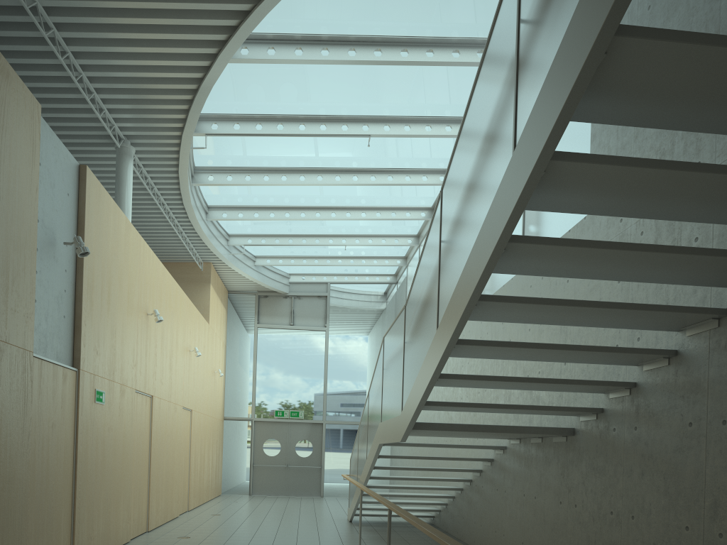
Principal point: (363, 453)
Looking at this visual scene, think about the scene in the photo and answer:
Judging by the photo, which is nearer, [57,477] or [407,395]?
[407,395]

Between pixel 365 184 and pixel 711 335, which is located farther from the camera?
pixel 365 184

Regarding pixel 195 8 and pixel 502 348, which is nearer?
pixel 502 348

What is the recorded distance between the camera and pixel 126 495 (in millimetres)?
7791

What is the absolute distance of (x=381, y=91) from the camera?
310 inches

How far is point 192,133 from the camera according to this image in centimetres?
770

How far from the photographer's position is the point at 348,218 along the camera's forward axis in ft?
39.1

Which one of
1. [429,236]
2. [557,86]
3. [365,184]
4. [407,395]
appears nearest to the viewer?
[557,86]

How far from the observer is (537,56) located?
7.81 feet

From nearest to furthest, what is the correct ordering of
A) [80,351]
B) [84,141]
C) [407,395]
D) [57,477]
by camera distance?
[407,395] → [57,477] → [80,351] → [84,141]

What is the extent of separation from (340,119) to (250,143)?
1526 millimetres

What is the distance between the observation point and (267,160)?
9.74 meters

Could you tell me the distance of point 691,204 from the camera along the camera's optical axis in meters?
2.73

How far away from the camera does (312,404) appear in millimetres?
16993

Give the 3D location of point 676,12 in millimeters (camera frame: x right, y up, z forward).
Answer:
(2122, 2984, 4083)

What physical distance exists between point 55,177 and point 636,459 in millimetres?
5580

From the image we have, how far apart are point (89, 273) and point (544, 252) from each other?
16.6 feet

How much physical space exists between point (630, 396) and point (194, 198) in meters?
8.63

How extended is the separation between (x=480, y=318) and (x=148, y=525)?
6826 mm

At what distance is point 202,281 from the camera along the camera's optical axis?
13793 mm

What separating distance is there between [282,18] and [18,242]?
386 centimetres

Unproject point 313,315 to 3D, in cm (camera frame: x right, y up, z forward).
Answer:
(-141, 389, 1704)

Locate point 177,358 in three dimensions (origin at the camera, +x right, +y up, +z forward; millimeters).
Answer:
(-3257, 1648, 10542)
